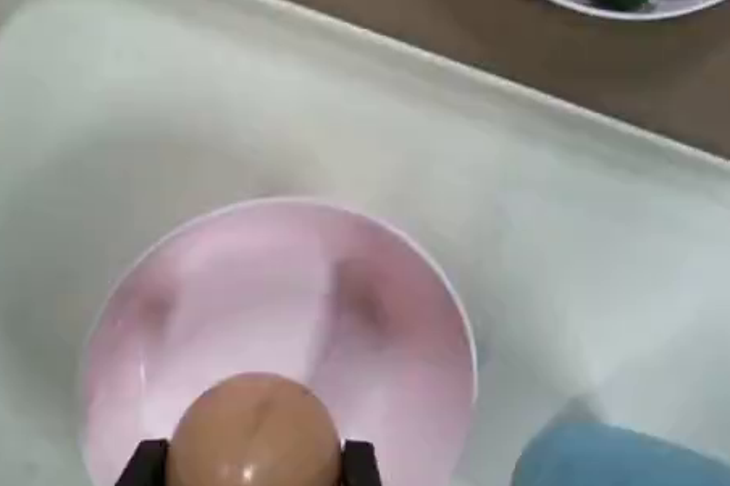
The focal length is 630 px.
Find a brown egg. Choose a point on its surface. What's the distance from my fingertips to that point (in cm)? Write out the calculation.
Where the fingertips would meet: at (258, 480), depth: about 15.6 cm
Brown egg: at (254, 446), depth: about 13.2 cm
Ahead = object depth - fingertip depth = 13.2 - 15.6 = -2.4 cm
Right of the fingertips: about 0.0 cm
Down from the fingertips: about -1.5 cm
Straight-line distance = sqrt(ahead^2 + right^2 + down^2) = sqrt((-2.4)^2 + 0.0^2 + (-1.5)^2) = 2.8 cm
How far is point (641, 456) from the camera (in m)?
0.213
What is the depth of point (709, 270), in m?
0.252
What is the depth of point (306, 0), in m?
0.211
